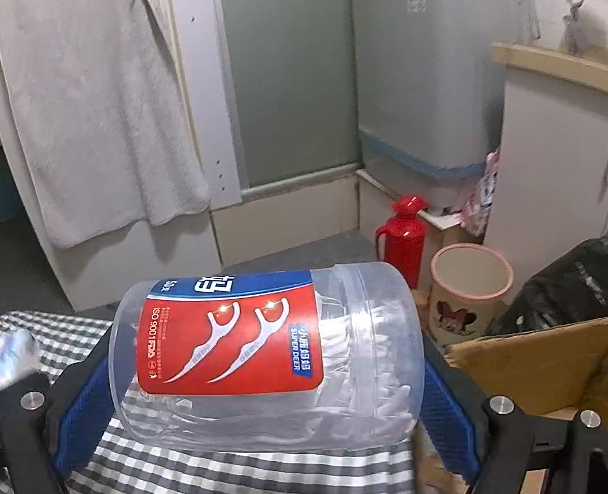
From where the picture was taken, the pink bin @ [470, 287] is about 88.8 centimeters away.
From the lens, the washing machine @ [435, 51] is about 75.1 centimeters away.
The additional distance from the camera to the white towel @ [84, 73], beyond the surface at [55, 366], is 42.6 centimeters.
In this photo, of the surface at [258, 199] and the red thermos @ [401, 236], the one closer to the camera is the red thermos @ [401, 236].
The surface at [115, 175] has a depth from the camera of 96.2 centimeters.
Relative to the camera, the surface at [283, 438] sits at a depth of 8.7 centimeters.
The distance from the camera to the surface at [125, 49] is 77.9 centimeters.
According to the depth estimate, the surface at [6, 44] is 59.3 centimeters from the camera.
